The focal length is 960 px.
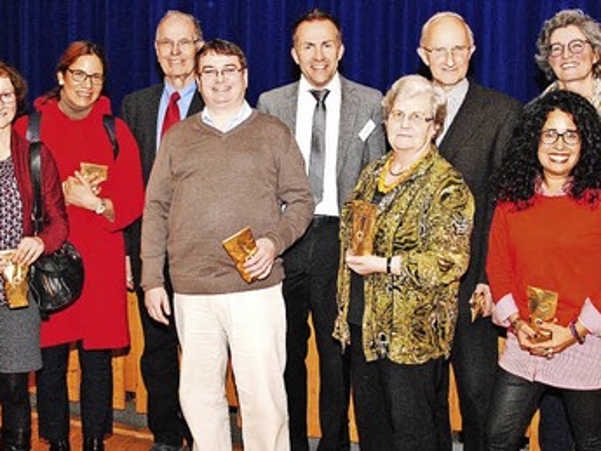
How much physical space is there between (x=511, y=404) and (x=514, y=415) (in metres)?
0.03

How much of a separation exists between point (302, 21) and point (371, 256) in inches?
46.9

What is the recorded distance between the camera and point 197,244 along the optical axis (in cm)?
342

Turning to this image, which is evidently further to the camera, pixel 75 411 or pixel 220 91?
pixel 75 411

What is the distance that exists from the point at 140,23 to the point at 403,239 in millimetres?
3262

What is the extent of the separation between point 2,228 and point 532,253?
1.82m

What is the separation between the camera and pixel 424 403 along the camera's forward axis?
3.18 m

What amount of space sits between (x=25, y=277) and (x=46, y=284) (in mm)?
130

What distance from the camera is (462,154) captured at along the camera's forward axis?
3.55m

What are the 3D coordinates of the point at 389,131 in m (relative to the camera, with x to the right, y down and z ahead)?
(0.30, -0.32, 3.26)

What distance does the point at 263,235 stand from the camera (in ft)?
11.2

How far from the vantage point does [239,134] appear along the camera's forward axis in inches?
136

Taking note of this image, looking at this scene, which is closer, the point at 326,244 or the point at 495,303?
the point at 495,303

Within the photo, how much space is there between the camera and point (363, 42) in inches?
210

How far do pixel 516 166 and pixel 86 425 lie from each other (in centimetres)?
208

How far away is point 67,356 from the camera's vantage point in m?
3.79

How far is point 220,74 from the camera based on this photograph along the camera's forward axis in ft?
11.3

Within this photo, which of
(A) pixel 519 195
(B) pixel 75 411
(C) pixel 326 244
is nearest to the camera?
(A) pixel 519 195

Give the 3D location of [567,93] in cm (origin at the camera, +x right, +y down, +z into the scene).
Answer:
(86, -43, 312)

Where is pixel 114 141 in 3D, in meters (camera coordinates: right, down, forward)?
(-0.75, -0.34, 3.86)

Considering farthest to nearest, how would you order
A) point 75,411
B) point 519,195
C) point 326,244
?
point 75,411, point 326,244, point 519,195

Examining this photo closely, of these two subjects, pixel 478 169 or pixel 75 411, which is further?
pixel 75 411

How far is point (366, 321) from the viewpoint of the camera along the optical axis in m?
3.23
